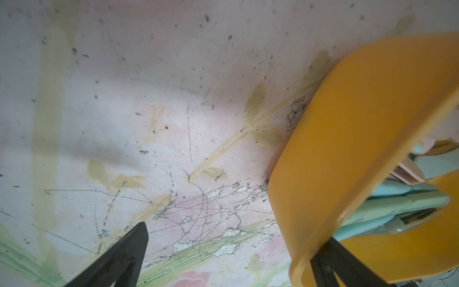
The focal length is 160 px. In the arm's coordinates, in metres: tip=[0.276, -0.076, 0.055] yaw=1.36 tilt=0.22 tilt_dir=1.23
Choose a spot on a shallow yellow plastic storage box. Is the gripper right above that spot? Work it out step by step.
Shallow yellow plastic storage box: pixel (376, 128)
Where the gripper would land: (216, 180)
Offset right in the picture: about 0.057 m
Offset up in the picture: about 0.064 m
Picture right, in the arm's axes = (cos(yaw), sin(yaw)) = (cos(1.36), sin(1.36)) = (0.209, 0.978)
Picture up, in the arm's axes = (-sin(yaw), cos(yaw)) = (-0.978, 0.209)
Move = offset right * picture right + offset up * picture up = 0.057 * (0.209, 0.978) + 0.064 * (-0.978, 0.209) = (-0.051, 0.069) m
New position = tip + move = (0.276, -0.076) + (-0.051, 0.069) = (0.225, -0.007) m
Distance to move = sqrt((-0.051)^2 + 0.069^2) = 0.086 m
Lined up (within 0.02 m)? 0.086 >= 0.02, so no
